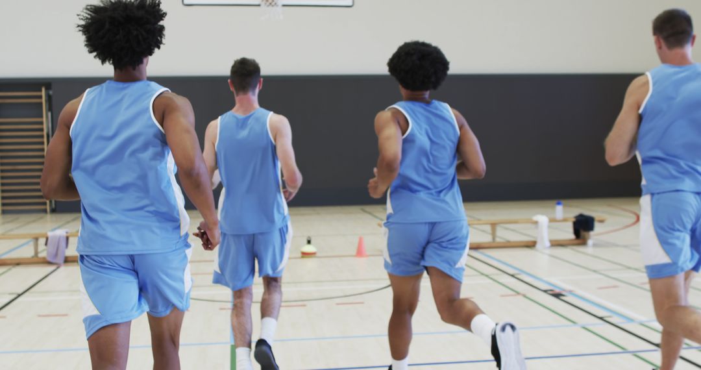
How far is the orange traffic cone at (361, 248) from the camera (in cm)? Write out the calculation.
Endpoints: (359, 236), (363, 257)
Physical size ≈ 23.0 cm
Size in the image = √((363 - 359)² + (257 - 236)²) = 21 px
Focal length ≈ 660 px
Depth = focal length × physical size / size in the image = 660 × 23.0 / 21 = 722.9 cm
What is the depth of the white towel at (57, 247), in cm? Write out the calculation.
Endpoints: (58, 229), (55, 264)
Physical size ≈ 36.4 cm
Size in the image = √((58 - 55)² + (264 - 229)²) = 35 px
Depth = focal length × physical size / size in the image = 660 × 36.4 / 35 = 686.4 cm
